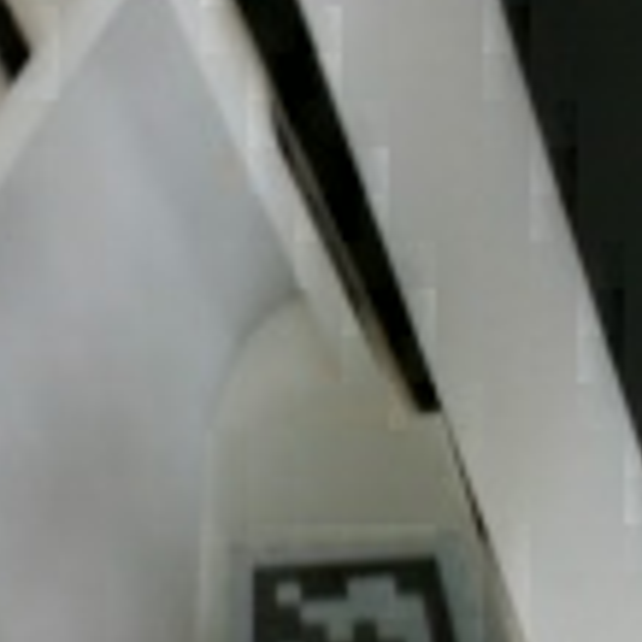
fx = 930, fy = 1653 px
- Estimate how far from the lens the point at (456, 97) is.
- around 11.5 cm
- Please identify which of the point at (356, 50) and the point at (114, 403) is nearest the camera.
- the point at (356, 50)
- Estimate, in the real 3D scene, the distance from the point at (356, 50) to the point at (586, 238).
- around 5.4 cm
